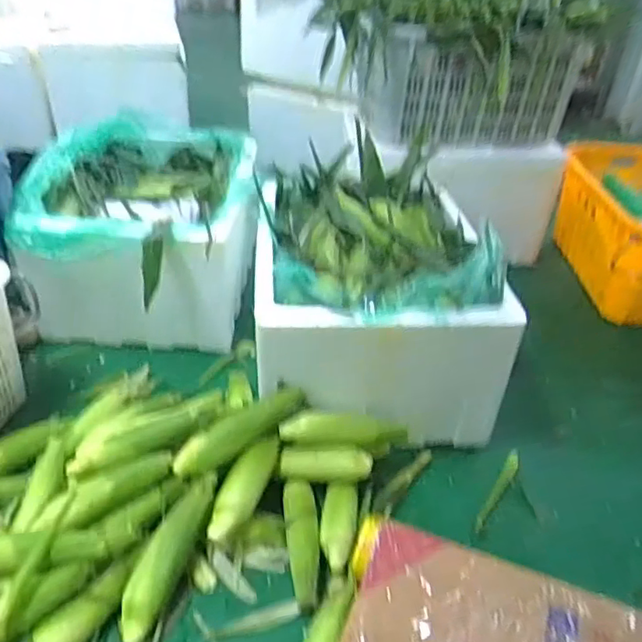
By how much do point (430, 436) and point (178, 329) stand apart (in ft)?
2.025

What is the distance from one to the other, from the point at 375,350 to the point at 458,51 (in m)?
0.865

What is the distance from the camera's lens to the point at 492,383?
3.397 feet

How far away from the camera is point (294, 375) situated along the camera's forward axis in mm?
1080

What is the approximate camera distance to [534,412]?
55.52 inches

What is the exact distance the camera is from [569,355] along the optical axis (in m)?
1.412

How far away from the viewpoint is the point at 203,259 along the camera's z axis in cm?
120.3

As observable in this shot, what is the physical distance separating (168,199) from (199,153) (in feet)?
0.883

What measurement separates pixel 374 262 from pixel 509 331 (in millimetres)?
281

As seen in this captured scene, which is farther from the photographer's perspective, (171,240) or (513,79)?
(513,79)

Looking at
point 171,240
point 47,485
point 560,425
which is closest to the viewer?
point 47,485

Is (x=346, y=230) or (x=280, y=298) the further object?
(x=346, y=230)

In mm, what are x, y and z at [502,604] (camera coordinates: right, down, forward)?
(215, 337, 676)

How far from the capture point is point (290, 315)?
95.0cm

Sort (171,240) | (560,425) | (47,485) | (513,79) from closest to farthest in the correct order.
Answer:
(47,485) → (171,240) → (560,425) → (513,79)

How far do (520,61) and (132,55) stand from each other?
1.194 metres

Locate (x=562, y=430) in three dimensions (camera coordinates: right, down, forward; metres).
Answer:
(0.566, 0.257, 1.334)

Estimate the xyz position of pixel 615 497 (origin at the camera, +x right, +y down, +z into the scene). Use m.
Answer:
(0.601, 0.360, 1.159)

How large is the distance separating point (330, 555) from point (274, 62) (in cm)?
174.9

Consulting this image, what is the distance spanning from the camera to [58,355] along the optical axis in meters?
1.285

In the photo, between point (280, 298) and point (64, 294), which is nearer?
point (280, 298)

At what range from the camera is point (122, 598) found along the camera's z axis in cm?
80.6

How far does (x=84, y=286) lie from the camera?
4.057 feet
